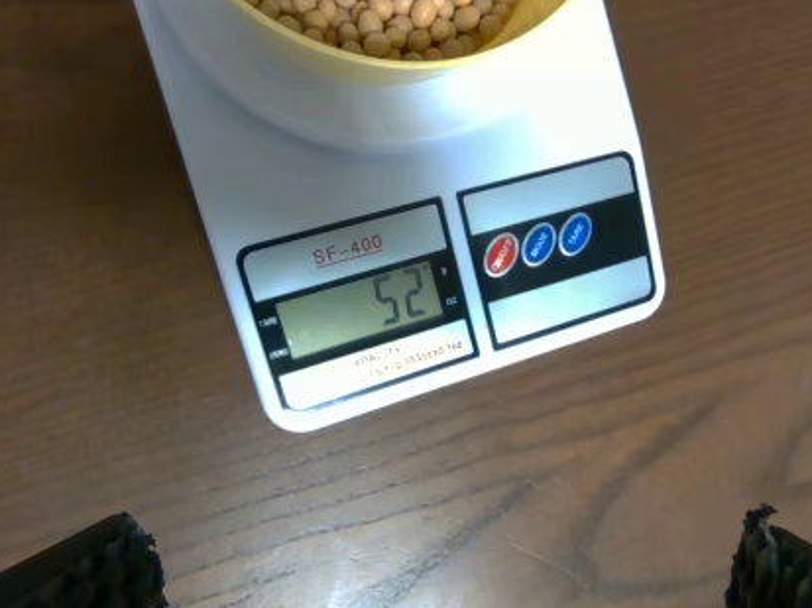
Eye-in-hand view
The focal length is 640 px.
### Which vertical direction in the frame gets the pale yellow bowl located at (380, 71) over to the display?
down

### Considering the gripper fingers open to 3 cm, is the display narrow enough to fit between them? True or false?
true

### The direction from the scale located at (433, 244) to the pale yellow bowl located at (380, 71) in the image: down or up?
up

